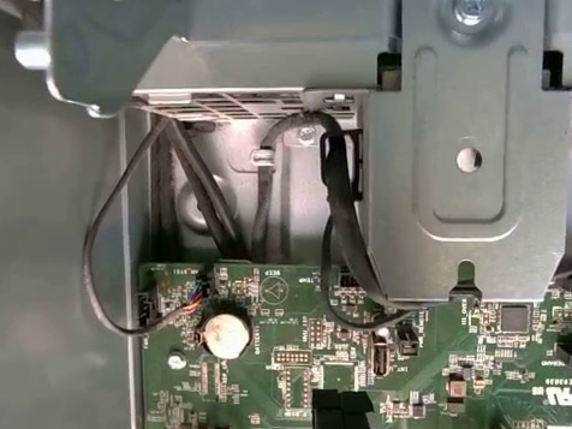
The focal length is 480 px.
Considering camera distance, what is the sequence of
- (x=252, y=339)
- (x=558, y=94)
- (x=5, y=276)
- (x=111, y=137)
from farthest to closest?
(x=252, y=339) → (x=111, y=137) → (x=5, y=276) → (x=558, y=94)

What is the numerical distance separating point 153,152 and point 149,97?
9.6 cm

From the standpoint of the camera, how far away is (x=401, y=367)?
0.205 metres

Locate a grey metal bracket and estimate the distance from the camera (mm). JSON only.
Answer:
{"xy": [466, 149], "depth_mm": 114}

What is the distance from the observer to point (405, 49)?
112mm

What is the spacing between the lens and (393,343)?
0.670ft

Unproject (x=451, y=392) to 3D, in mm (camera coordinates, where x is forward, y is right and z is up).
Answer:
(203, 71, -76)

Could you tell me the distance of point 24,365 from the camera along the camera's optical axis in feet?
0.457

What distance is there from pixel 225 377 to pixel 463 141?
0.498ft

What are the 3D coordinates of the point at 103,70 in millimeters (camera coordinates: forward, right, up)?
(75, -29, 23)

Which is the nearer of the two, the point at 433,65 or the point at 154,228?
the point at 433,65

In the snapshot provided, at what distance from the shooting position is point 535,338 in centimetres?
19.8

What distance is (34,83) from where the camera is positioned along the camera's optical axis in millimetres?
141

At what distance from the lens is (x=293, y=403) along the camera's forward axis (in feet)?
0.694

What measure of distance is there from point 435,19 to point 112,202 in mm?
127

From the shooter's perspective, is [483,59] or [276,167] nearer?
[483,59]

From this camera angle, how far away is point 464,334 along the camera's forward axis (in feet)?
0.660

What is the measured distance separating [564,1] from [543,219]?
2.04 inches
